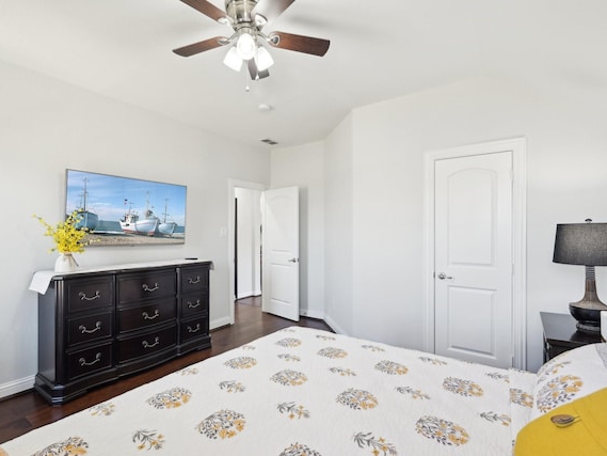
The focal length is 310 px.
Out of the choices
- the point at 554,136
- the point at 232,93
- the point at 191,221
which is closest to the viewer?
the point at 554,136

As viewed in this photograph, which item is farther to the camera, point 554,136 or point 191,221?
point 191,221

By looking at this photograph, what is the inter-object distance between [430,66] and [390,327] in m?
2.38

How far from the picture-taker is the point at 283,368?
5.03 feet

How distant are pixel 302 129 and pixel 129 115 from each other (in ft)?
6.61

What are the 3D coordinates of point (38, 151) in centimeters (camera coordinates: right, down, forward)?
(-223, -65, 256)

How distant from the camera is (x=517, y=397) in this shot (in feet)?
4.10

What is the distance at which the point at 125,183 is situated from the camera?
10.2ft

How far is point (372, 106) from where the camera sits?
3302mm

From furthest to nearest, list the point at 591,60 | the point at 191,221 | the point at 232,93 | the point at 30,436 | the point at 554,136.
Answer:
the point at 191,221, the point at 232,93, the point at 554,136, the point at 591,60, the point at 30,436

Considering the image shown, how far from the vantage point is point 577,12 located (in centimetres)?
166

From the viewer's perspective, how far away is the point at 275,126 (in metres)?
3.95

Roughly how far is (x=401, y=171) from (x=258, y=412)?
2.60 metres

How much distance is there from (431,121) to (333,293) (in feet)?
7.83

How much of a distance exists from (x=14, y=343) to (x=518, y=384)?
342 centimetres

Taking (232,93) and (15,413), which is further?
(232,93)

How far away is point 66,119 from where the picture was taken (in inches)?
108

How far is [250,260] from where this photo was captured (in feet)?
20.3

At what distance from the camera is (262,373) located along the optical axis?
1.49 metres

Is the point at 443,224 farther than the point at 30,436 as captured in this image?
Yes

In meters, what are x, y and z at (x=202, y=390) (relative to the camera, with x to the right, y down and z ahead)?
(-0.43, 0.69, 1.32)

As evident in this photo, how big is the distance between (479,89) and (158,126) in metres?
3.24

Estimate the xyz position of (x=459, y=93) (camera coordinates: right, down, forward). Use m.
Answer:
(1.38, -1.20, 2.84)
